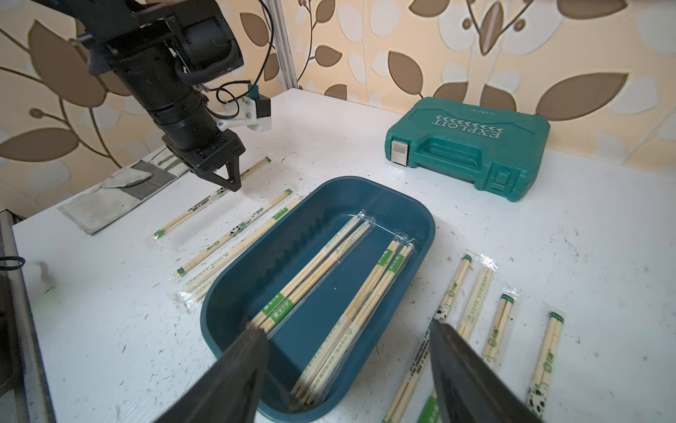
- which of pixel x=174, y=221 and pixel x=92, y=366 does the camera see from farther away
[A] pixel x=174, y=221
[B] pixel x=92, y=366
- A
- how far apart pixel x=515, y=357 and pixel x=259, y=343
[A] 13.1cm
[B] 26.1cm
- B
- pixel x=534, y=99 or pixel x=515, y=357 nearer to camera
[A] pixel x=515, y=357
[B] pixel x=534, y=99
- A
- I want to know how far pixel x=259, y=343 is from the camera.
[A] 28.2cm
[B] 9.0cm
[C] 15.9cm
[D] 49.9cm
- B
